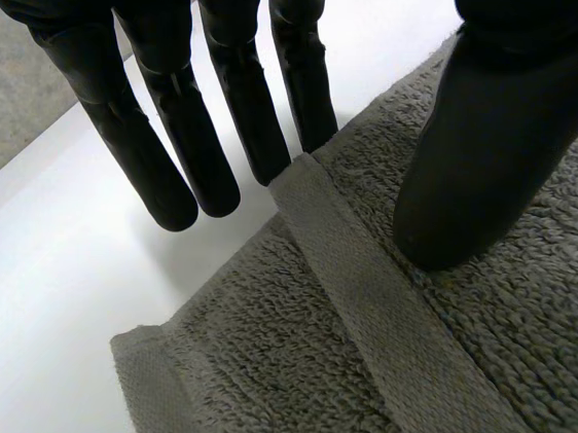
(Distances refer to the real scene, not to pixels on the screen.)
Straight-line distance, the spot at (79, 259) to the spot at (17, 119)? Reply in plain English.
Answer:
About 0.361 m.
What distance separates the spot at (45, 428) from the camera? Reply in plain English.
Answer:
I'd say 0.136 m.
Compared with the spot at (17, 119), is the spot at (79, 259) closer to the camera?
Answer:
Yep.
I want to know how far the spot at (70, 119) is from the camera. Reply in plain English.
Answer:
It's about 0.449 m away.
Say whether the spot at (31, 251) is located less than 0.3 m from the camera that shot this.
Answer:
Yep.
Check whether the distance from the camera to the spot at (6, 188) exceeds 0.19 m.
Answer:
Yep.
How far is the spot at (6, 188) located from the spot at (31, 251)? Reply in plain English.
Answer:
Close to 0.185 m.
